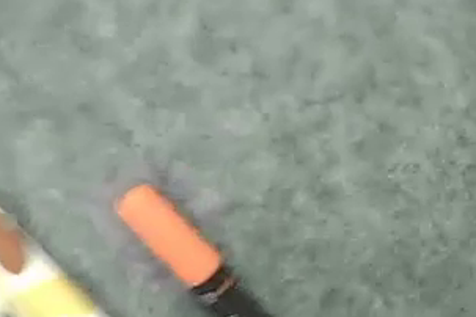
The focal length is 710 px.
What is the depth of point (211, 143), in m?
0.174
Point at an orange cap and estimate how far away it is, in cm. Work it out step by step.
Location: (148, 212)
Edge pixels: (127, 193), (209, 275)
Span in pixels = sqrt((209 - 127)^2 + (275 - 193)^2) = 116 px
Actual span ≈ 3.0 cm
Depth = focal length * actual span / span in pixels = 710 * 3.0 / 116 = 18.4 cm
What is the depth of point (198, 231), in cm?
17.9
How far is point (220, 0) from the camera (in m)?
0.166
